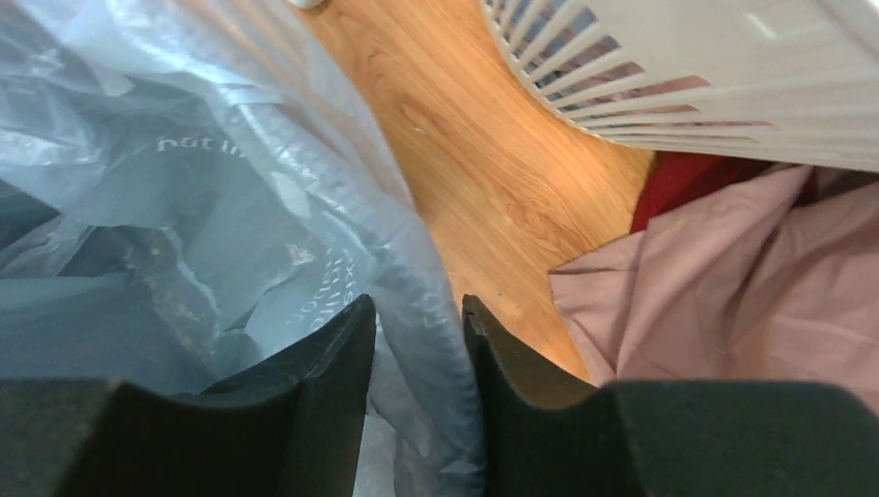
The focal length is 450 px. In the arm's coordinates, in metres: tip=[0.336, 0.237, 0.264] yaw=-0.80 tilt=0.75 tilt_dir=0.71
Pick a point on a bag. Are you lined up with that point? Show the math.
Bag: pixel (208, 216)
Going straight down, the gripper lands at: (417, 304)
Error right in the picture ≈ -0.139 m
Error up in the picture ≈ 0.021 m
Picture right, in the arm's axes = (cos(yaw), sin(yaw)) = (cos(-0.80), sin(-0.80)) = (0.697, -0.717)
Picture up, in the arm's axes = (-sin(yaw), cos(yaw)) = (0.717, 0.697)
Move = error right × picture right + error up × picture up = -0.139 × (0.697, -0.717) + 0.021 × (0.717, 0.697) = (-0.082, 0.114) m
Target = tip + move = (0.336, 0.237) + (-0.082, 0.114) = (0.254, 0.351) m
Length of the move = √((-0.082)² + 0.114²) = 0.140 m
Lined up (within 0.02 m)? 0.140 ≥ 0.02, so no
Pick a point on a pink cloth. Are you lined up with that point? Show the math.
Pink cloth: pixel (731, 295)
Going straight down, the gripper lands at: (417, 304)
Error right in the picture ≈ 0.270 m
Error up in the picture ≈ -0.051 m (measured in the arm's xy plane; from this camera angle, the point appears above the landing spot)
Picture right, in the arm's axes = (cos(yaw), sin(yaw)) = (cos(-0.80), sin(-0.80)) = (0.697, -0.717)
Picture up, in the arm's axes = (-sin(yaw), cos(yaw)) = (0.717, 0.697)
Move = error right × picture right + error up × picture up = 0.270 × (0.697, -0.717) + (-0.051) × (0.717, 0.697) = (0.152, -0.229) m
Target = tip + move = (0.336, 0.237) + (0.152, -0.229) = (0.488, 0.008) m
Length of the move = √(0.152² + (-0.229)²) = 0.275 m
Lined up (within 0.02 m)? 0.275 ≥ 0.02, so no
